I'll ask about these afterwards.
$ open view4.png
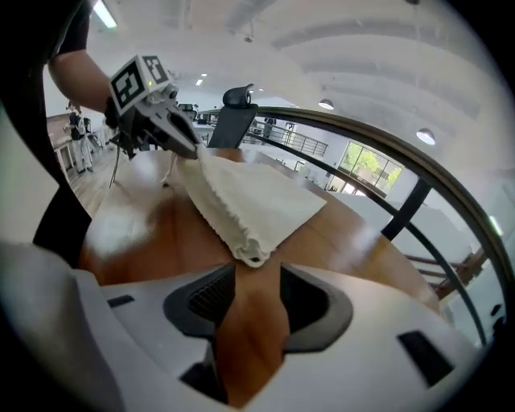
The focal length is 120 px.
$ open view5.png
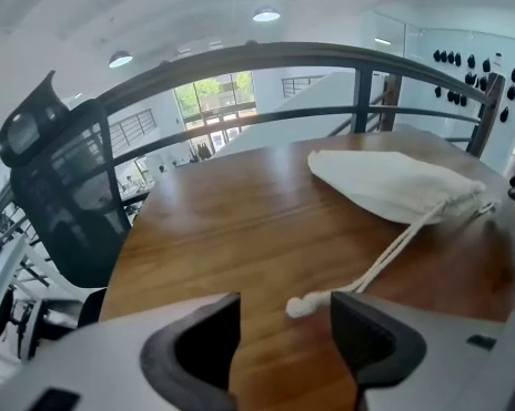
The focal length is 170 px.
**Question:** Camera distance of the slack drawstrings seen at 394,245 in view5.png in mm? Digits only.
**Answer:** 158

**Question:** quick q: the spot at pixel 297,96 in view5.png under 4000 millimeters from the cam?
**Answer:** yes

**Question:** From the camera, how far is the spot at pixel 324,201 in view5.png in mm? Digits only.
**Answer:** 245

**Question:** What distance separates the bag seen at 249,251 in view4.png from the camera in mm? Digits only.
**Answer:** 142

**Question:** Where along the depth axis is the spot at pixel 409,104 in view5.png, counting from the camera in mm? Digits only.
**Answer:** 2519

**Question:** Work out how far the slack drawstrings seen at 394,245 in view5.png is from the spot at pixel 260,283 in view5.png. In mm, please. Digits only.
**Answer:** 167

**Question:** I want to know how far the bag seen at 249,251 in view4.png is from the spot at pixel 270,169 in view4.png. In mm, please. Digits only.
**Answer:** 314

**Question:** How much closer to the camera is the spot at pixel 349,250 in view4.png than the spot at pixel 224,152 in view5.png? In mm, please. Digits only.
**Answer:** 1858

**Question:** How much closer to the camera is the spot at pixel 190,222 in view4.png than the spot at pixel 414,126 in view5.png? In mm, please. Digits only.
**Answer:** 2528

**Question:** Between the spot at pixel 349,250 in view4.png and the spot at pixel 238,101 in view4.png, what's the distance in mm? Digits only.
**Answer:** 1007

